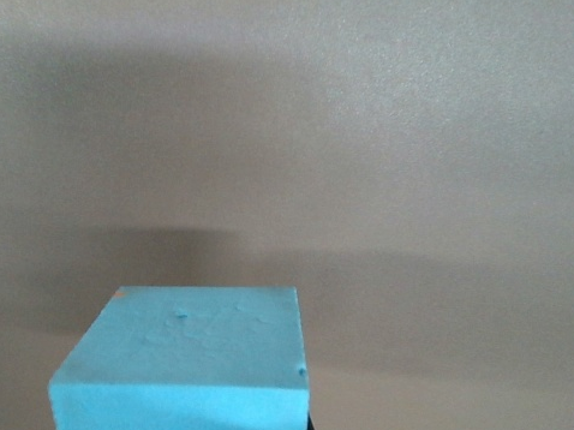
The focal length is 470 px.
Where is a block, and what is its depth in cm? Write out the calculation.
Position in the image: (179, 399)
Edges: (54, 414), (308, 414)
Apparent span = 308 - 54 = 254 px
Real span ≈ 6.0 cm
Depth = focal length * real span / apparent span = 470 * 6.0 / 254 = 11.1 cm
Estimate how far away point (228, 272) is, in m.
0.242
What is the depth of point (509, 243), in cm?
22.4
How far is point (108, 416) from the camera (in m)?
0.109
